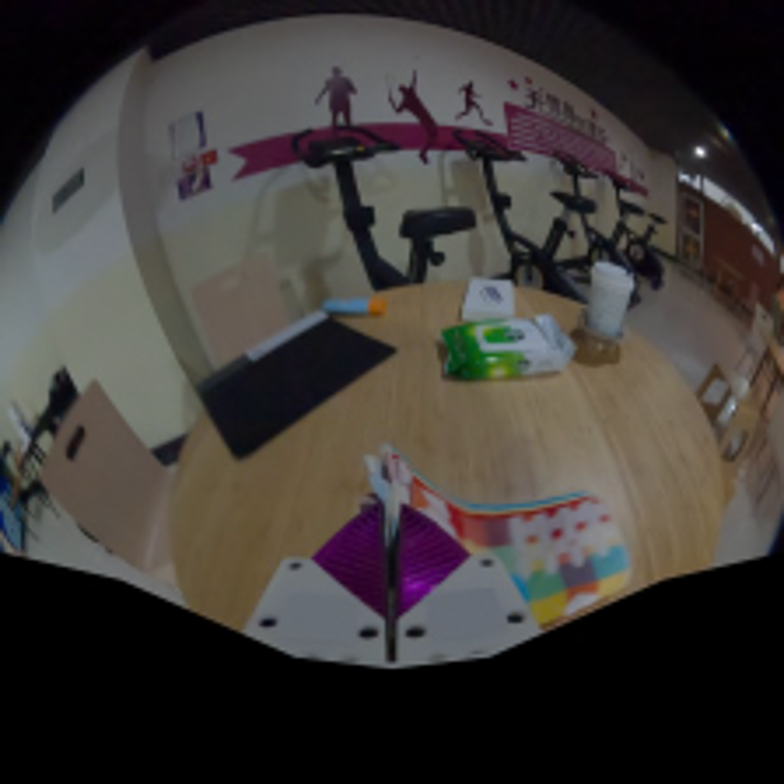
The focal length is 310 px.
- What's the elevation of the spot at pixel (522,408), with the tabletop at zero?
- 0 millimetres
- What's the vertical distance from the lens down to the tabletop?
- 295 millimetres
